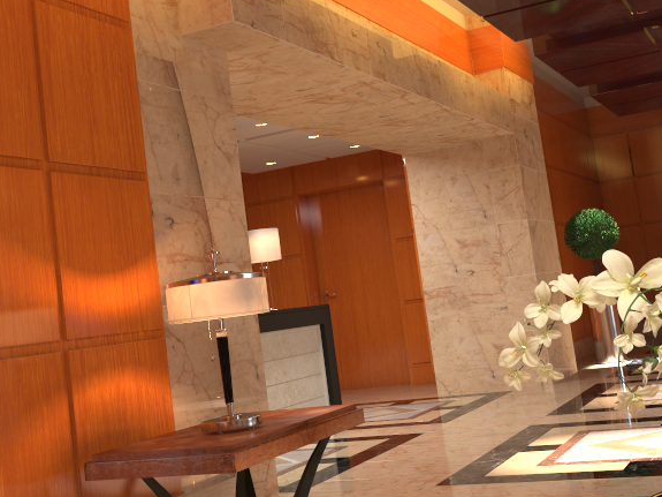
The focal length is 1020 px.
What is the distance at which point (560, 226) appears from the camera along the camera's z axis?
559 inches

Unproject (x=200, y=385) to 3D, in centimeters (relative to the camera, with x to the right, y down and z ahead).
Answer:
(-70, 73, 549)

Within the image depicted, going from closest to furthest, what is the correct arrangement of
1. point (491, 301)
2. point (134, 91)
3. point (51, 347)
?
point (51, 347) < point (134, 91) < point (491, 301)

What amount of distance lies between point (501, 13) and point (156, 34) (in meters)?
3.67

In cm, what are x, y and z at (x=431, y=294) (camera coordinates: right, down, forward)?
(113, 52, 1163)

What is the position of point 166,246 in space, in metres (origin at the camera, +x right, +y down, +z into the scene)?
(-0.87, -0.01, 5.37)

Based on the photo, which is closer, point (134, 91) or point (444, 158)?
point (134, 91)

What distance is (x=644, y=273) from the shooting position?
1.79 meters

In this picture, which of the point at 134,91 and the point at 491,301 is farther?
the point at 491,301

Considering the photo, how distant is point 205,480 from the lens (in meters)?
5.41

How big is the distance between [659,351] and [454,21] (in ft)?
32.1

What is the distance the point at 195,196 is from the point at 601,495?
2.64 m

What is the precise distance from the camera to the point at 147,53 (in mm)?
5456

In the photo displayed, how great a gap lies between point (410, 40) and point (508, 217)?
265 cm

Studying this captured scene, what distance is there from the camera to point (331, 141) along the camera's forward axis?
11.3 m

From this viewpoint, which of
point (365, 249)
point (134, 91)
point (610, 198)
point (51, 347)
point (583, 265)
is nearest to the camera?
point (51, 347)

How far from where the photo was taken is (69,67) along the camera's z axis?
4.75 meters

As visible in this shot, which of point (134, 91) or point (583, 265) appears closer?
point (134, 91)

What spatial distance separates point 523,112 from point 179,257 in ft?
23.6

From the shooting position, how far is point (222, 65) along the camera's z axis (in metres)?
6.20

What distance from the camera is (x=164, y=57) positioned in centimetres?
560

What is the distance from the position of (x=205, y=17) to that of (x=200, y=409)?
2177 millimetres

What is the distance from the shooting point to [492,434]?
785cm
